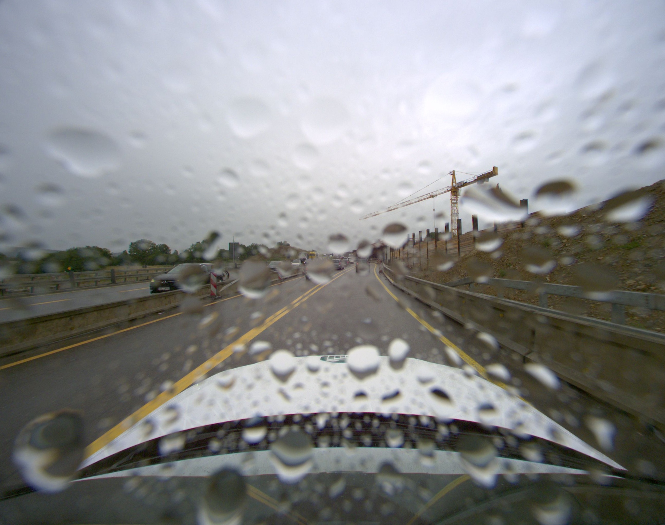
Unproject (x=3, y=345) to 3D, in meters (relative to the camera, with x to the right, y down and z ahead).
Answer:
(-5.65, 1.41, 4.22)

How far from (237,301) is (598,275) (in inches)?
500

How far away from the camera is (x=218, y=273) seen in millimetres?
11019

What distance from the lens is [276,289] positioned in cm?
1998

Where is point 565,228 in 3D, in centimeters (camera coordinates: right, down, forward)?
(1042, -147, 1135)

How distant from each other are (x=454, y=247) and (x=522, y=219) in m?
10.5

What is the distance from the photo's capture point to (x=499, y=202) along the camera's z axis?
47.5 metres

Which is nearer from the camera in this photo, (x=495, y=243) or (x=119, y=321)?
(x=119, y=321)

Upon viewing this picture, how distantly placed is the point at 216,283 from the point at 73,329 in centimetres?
528

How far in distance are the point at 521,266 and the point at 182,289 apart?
1422 centimetres

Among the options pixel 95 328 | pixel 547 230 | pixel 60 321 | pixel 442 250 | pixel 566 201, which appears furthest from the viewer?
pixel 442 250

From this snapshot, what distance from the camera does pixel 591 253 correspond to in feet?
27.7

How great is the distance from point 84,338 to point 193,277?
5.22 meters

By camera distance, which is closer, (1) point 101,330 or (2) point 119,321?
(1) point 101,330

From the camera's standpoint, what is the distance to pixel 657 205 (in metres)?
8.39

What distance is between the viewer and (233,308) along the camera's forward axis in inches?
437

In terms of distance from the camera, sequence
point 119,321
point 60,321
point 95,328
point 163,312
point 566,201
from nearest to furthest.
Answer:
point 60,321
point 95,328
point 119,321
point 163,312
point 566,201

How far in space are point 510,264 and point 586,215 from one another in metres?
3.64

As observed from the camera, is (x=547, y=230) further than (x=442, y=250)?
No

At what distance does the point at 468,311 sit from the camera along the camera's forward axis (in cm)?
570

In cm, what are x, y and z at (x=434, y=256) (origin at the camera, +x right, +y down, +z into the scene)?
(1398, -61, 3556)

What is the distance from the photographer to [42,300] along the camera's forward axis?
11.4 m

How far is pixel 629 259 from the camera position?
7.11 metres
